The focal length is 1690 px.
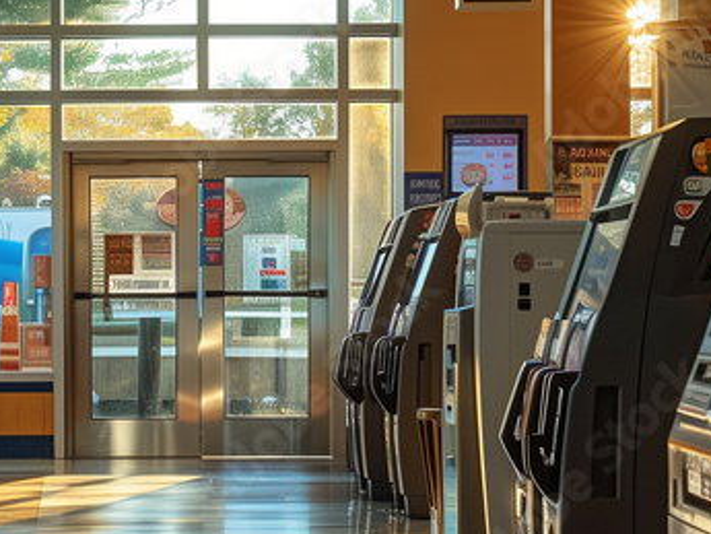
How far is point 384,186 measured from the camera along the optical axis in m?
12.8

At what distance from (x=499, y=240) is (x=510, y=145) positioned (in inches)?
215

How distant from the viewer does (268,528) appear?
28.1 feet

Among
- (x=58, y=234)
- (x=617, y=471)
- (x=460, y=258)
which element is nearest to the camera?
(x=617, y=471)

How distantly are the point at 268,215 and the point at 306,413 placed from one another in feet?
4.96

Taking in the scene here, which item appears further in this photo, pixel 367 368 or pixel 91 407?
pixel 91 407

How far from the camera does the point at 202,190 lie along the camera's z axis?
41.5ft

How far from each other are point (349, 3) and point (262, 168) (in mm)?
1373

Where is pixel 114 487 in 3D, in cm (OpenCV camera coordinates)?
(-150, 138, 1046)

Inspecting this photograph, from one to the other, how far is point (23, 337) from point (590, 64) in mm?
4944

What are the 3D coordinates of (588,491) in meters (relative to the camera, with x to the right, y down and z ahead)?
(0.72, 0.71, 5.46)

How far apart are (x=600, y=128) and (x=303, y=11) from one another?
12.3 ft

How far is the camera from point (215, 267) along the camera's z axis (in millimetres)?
12631

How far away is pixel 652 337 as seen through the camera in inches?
211

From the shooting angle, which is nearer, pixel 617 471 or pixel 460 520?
pixel 617 471

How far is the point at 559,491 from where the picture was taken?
216 inches

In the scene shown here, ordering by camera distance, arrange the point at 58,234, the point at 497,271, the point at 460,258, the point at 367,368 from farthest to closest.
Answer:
the point at 58,234 → the point at 367,368 → the point at 460,258 → the point at 497,271

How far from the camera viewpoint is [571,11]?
9.73 metres

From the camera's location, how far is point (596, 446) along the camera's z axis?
5441mm

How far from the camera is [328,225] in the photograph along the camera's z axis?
1279 centimetres

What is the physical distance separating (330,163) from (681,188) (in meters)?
7.55

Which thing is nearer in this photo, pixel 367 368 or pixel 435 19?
pixel 367 368

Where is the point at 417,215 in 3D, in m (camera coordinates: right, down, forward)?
(0.35, -0.30, 10.01)
